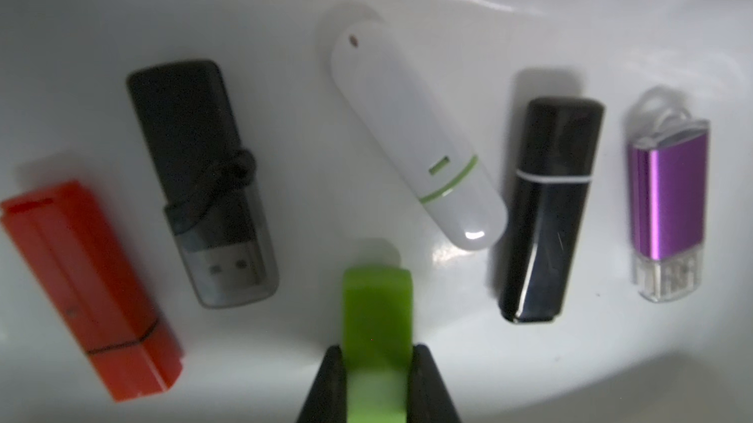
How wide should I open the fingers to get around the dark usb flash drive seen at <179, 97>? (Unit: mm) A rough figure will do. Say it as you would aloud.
twenty millimetres
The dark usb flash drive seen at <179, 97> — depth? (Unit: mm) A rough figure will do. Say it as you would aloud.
sixty-nine millimetres
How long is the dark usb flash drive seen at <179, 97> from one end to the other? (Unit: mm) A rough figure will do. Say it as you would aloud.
fifty-four millimetres
